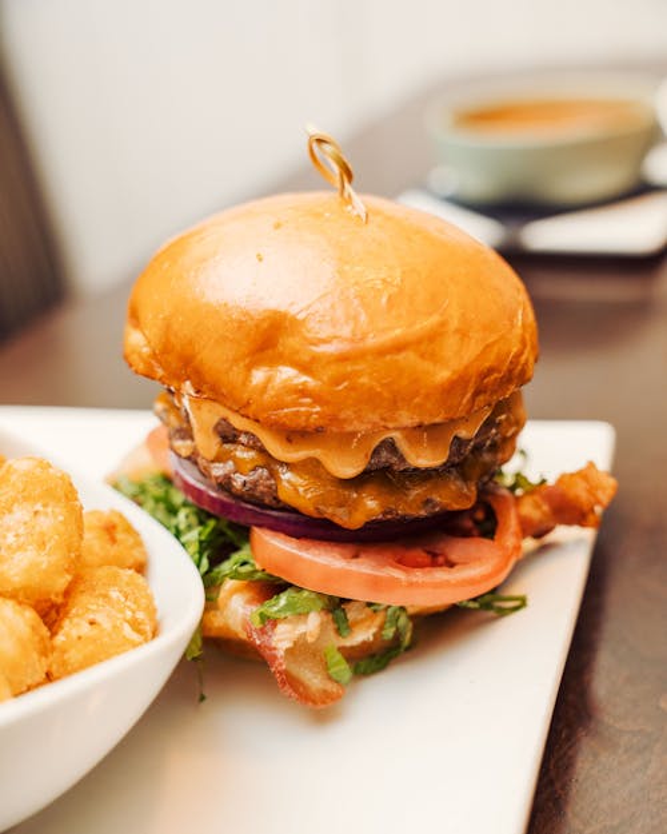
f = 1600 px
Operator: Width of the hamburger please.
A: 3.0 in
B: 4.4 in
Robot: B
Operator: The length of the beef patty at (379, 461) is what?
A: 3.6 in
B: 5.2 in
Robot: A
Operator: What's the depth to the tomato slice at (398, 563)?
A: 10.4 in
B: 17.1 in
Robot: B
